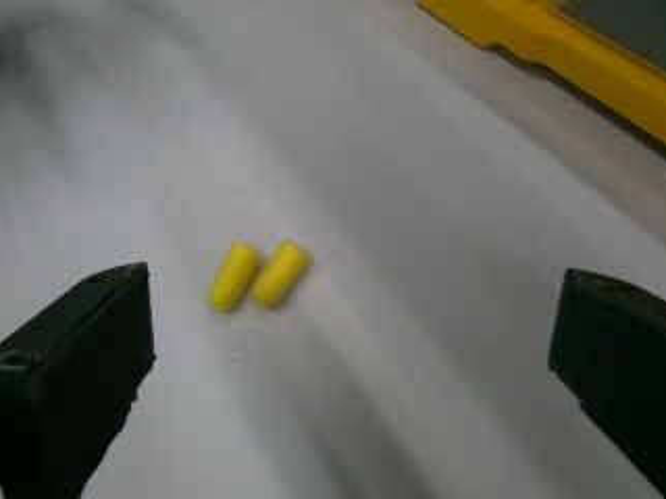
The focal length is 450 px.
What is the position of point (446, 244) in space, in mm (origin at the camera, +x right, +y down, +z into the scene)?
(43, -2, 176)

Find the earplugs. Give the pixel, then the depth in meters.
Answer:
[282,277], 0.162 meters

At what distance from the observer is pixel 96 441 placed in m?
0.067

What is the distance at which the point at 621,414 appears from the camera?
0.078 meters

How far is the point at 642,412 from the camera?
0.242 ft

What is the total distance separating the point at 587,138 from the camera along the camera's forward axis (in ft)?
0.642

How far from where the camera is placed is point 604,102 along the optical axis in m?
0.190

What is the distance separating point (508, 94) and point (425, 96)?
37 millimetres

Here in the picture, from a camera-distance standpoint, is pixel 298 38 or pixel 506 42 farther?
pixel 298 38

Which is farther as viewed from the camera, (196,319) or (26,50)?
(26,50)

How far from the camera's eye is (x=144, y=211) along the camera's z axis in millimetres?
193

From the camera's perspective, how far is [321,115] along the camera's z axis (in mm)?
213

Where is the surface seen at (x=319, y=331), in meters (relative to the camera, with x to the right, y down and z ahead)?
(-0.005, 0.029, 0.162)

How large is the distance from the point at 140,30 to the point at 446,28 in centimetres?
17.3

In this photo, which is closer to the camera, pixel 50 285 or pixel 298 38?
pixel 50 285

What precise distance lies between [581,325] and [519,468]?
0.074m

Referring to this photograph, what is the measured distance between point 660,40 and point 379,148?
105mm

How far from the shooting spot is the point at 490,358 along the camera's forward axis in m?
0.154
